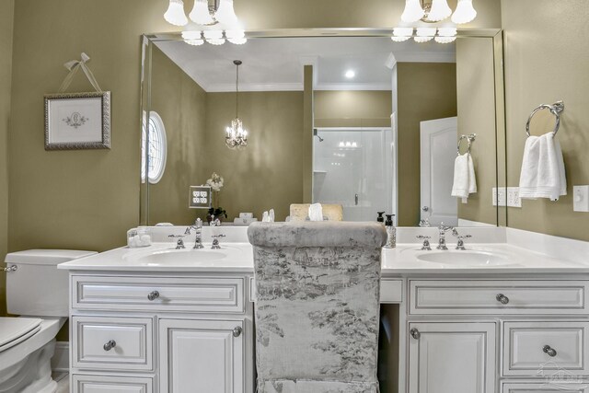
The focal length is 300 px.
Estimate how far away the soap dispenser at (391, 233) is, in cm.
174.1
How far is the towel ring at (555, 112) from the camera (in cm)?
141.6
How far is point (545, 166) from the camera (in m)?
1.40
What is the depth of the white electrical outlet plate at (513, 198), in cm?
174.8
